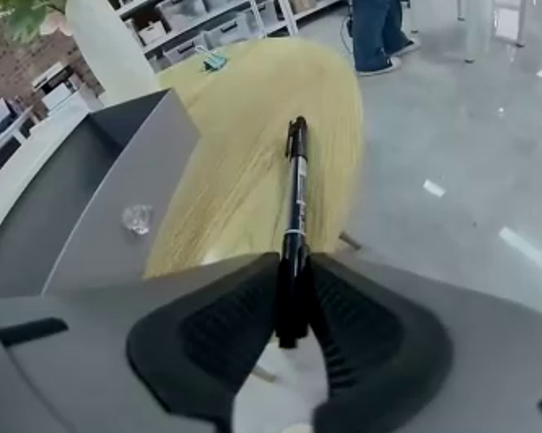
Q1. From this vantage point, how far off is the spot at [85, 43]?
A1. 21.1 cm

Q2. which is nearer, the spot at [428, 171] or the spot at [243, 106]
A2. The spot at [243, 106]

Q3. Looking at this photo, what's the depth of the spot at [493, 83]?
A3. 87.8 cm

Q4. Looking at this photo, what's the depth of the spot at [290, 64]?
A4. 26.0 cm

Q5. Which would the camera see as farther away: the spot at [153, 262] or the spot at [469, 271]?
A5. The spot at [469, 271]

Q6. In the actual world, the spot at [493, 83] is how far from the spot at [469, 271]?
A6. 107.1 cm

Q7. Based on this photo, what's the distance between the spot at [85, 43] and the spot at [428, 171]?
A7. 109.0 cm

